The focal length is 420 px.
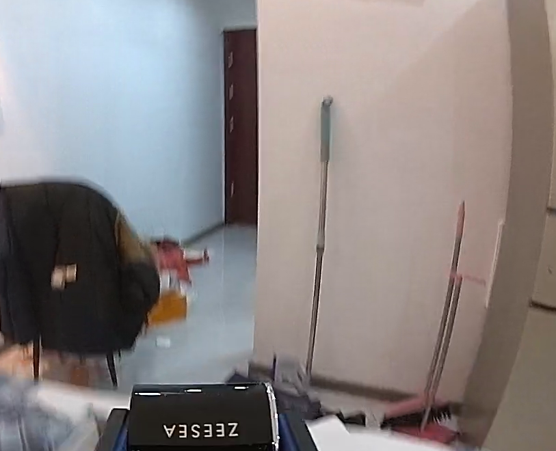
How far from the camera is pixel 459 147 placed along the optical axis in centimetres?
141.1

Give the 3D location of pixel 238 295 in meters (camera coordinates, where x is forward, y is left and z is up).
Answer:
(2.780, 0.264, -0.468)

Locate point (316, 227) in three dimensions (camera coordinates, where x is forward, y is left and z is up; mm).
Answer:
(1610, -149, -4)

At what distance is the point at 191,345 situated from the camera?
2081 millimetres

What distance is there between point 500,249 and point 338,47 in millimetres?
927

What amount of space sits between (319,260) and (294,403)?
22.90 inches

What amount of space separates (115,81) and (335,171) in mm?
1859

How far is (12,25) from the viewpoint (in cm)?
171.0

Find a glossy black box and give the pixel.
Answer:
(201, 440)

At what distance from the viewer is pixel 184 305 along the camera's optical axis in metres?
2.333

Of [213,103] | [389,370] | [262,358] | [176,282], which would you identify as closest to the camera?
[389,370]

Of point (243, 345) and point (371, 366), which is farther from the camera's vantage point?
point (243, 345)

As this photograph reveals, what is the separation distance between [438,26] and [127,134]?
222.8 centimetres

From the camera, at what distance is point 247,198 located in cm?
451.8

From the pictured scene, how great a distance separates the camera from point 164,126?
3320 millimetres

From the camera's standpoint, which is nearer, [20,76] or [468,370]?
[468,370]

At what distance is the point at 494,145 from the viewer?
1369mm

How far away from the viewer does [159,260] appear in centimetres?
261.4
